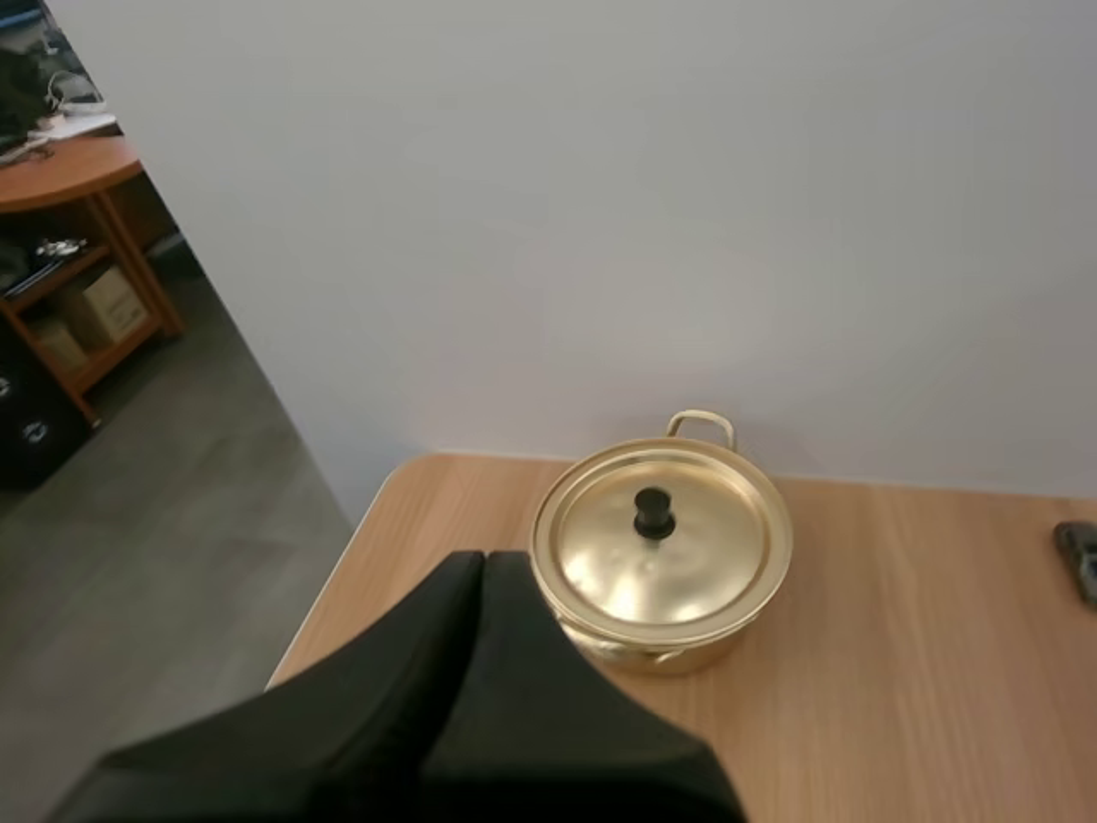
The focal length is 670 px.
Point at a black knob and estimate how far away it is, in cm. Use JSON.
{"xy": [653, 523], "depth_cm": 42.5}
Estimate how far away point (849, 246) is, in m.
0.41
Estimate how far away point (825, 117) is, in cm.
36.9
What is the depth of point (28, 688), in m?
1.42
